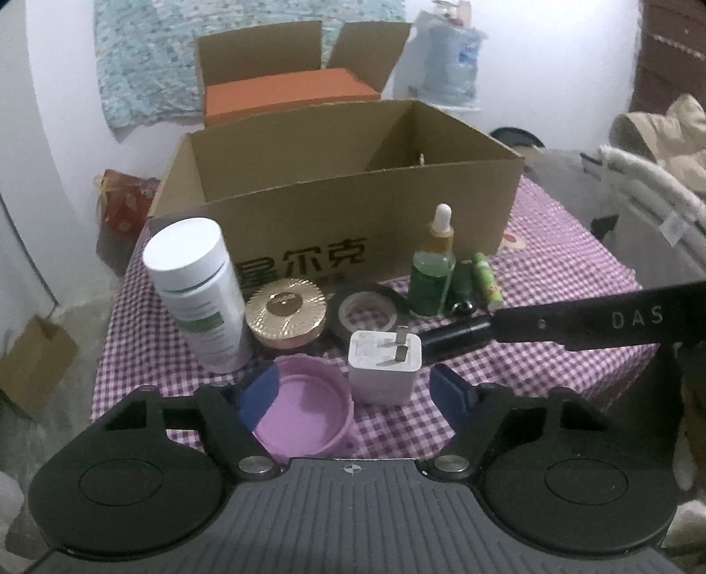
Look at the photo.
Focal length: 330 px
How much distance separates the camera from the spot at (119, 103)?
That's 36.7 inches.

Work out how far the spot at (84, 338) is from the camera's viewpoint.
Depth: 30.5 inches.

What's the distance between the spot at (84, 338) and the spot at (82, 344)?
Somewhere around 0.8 inches.

